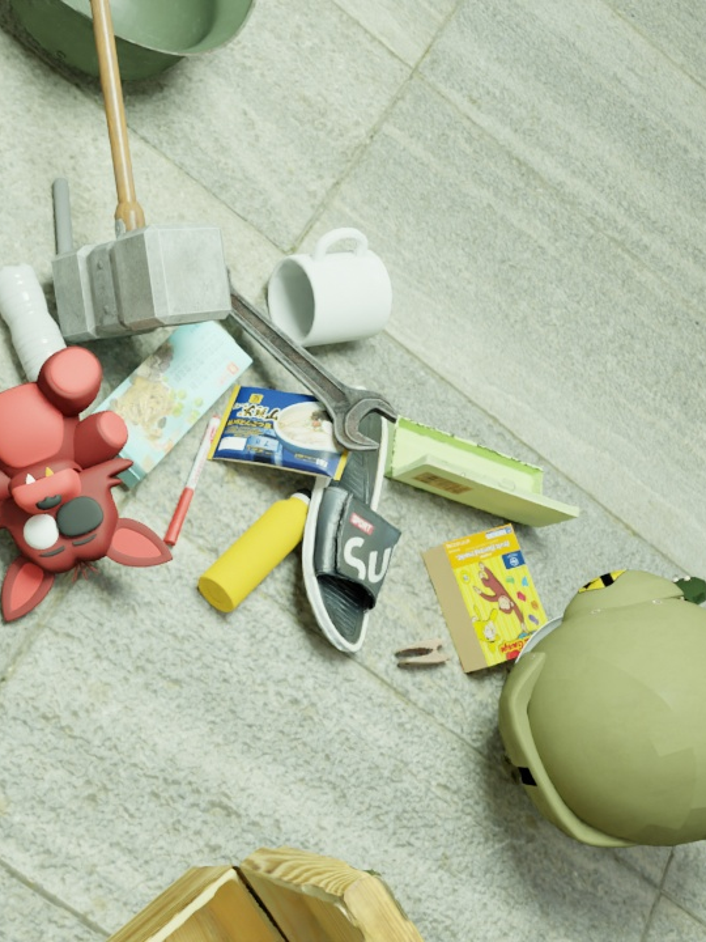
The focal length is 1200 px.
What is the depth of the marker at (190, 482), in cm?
113.2
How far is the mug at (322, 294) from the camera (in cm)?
119.9
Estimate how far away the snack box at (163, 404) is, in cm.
112.4
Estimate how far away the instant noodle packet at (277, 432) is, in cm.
114.2
